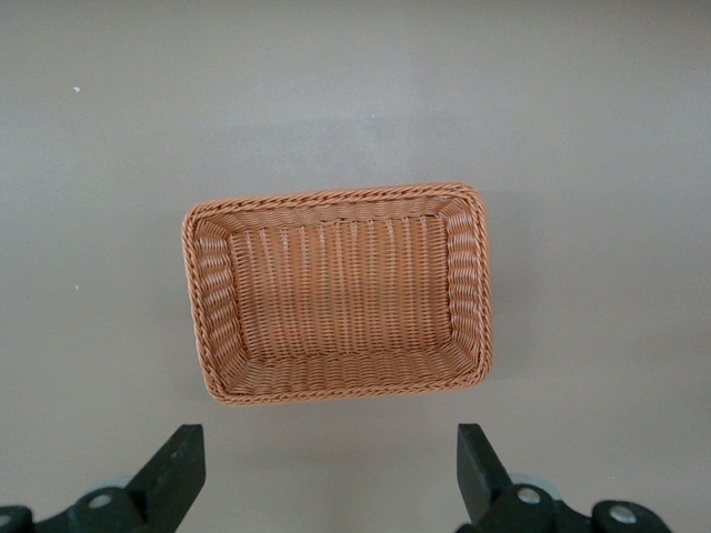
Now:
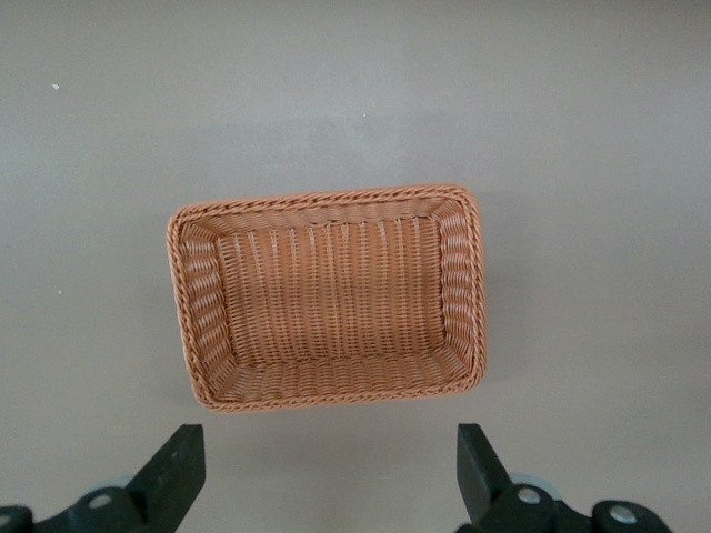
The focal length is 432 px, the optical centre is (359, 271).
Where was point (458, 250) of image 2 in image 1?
[464, 247]
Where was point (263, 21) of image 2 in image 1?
[276, 25]
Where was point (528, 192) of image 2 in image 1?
[533, 191]
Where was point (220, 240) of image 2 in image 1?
[232, 237]
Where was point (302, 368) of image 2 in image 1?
[311, 362]
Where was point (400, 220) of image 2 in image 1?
[408, 218]
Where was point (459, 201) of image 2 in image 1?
[465, 199]
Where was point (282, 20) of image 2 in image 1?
[294, 24]
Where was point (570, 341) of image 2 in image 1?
[575, 338]
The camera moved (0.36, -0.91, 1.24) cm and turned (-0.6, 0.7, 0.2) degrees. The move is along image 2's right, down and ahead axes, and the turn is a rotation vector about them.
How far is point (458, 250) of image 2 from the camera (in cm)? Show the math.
Match in image 1: (464, 247)
Lens distortion: small
With the camera's turn undone = (464, 247) rotated by (0.6, -0.7, -0.2) degrees = (458, 242)
Parallax in y = 242 − 250 = -8 px, too small to triangulate
Depth ≈ 50.1 cm
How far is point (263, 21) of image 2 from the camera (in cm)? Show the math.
Match in image 1: (276, 25)
Lens distortion: small
With the camera's turn undone = (276, 25) rotated by (0.6, -0.7, -0.2) degrees = (269, 19)
Parallax in x = 269 − 263 = 6 px, too small to triangulate
Depth ≈ 48.5 cm
